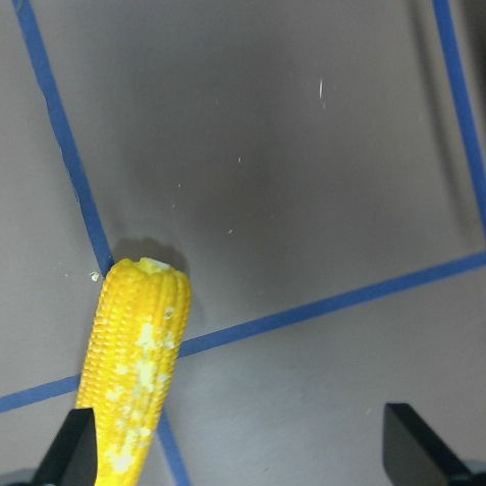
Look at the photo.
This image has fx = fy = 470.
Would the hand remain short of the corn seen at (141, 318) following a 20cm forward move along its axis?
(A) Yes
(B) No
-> (B) No
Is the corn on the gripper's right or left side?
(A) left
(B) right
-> (A) left
